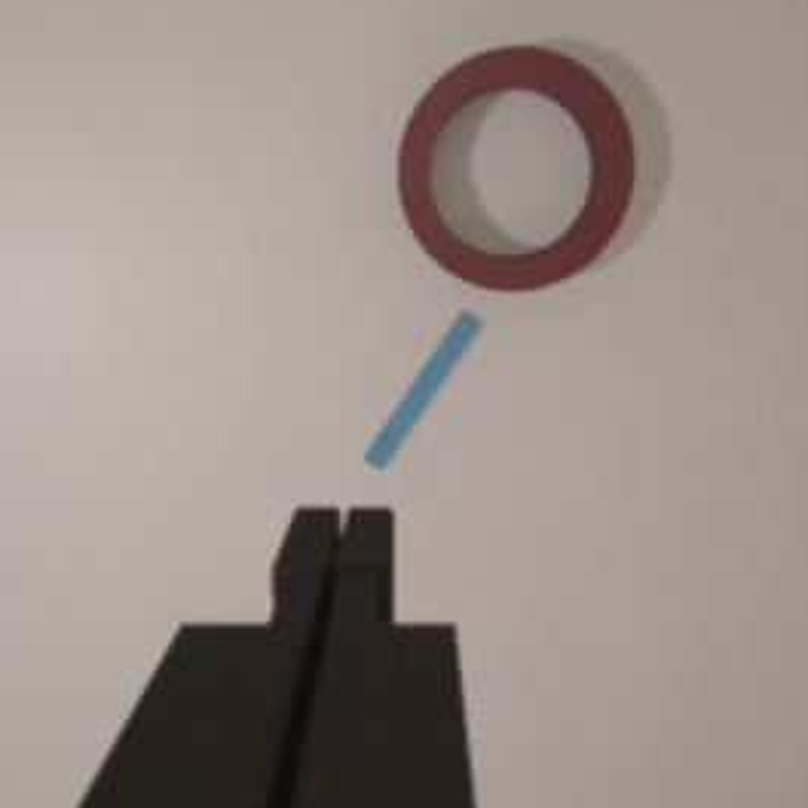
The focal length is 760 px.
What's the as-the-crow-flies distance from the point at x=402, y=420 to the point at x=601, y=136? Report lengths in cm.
16.3
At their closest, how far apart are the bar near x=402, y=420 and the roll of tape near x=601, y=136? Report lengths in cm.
1.6
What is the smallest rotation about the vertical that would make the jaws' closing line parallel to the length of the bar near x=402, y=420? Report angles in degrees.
57
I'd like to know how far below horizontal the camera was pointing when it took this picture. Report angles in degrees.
74
